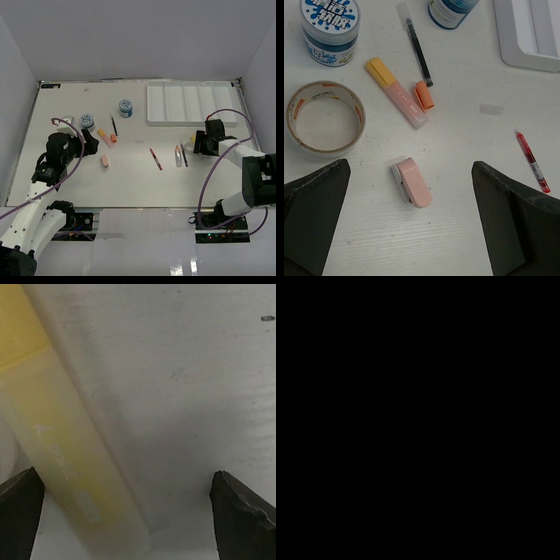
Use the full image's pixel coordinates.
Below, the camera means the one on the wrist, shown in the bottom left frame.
[request] Distance of the translucent yellow marker stick located at (30, 385) from the lens?
[reply] Approximately 126 millimetres
[request] Distance of the surface at (261, 507) from the lens?
[reply] Approximately 107 millimetres
[request] Distance of the surface at (220, 488) from the lens?
[reply] Approximately 136 millimetres
